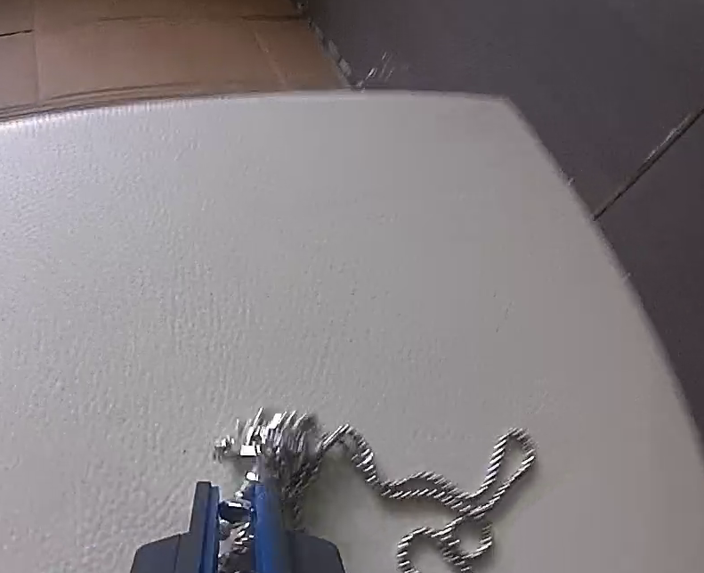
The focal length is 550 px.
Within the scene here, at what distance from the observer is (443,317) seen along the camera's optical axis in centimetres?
18.5

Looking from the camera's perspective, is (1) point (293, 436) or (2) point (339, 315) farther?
(2) point (339, 315)

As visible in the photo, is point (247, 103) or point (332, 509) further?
point (247, 103)

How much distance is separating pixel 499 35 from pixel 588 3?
16.0 cm

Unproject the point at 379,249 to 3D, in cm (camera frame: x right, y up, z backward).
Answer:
(1.0, 1.3, -19.0)

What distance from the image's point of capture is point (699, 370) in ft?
1.734

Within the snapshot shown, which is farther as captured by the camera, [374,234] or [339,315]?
[374,234]

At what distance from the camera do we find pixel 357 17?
37.63 inches

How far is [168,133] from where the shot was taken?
184 millimetres

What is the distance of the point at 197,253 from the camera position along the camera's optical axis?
16.2 centimetres

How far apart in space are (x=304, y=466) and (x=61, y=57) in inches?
37.03

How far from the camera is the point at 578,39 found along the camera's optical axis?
0.595 m

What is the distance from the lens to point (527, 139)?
0.880 feet

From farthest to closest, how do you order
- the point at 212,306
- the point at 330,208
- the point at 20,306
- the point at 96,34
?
1. the point at 96,34
2. the point at 330,208
3. the point at 212,306
4. the point at 20,306

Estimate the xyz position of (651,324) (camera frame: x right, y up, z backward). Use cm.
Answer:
(36.1, -3.3, -58.1)

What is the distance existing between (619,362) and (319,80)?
35.19 inches

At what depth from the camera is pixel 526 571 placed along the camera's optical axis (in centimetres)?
14.8

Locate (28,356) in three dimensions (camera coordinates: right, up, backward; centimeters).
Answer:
(-8.4, -1.7, -12.5)

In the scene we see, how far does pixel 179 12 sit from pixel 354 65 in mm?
367

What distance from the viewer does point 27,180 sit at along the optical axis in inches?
6.02

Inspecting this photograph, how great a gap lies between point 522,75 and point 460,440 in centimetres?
65.3

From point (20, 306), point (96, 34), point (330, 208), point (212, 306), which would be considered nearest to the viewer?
point (20, 306)

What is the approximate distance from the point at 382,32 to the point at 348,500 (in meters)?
0.927
